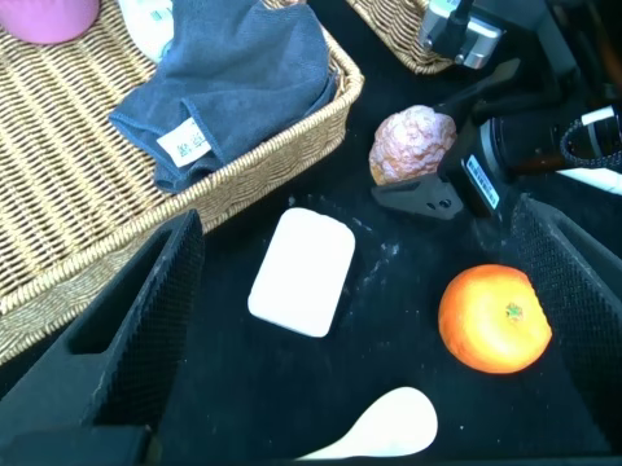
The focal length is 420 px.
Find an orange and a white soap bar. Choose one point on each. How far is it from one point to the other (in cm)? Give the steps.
Orange: at (494, 329), depth: about 26.8 cm
White soap bar: at (301, 277), depth: about 29.4 cm
Gap in the image plane: about 12.9 cm
Depth gap = 29.4 - 26.8 = 2.6 cm
Total distance = sqrt(gap in the image plane^2 + depth gap^2) = sqrt(12.9^2 + 2.6^2) = 13.2 cm
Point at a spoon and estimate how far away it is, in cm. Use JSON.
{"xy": [393, 431], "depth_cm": 27.8}
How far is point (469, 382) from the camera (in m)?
0.30
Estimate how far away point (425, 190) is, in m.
0.29
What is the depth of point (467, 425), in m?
0.29
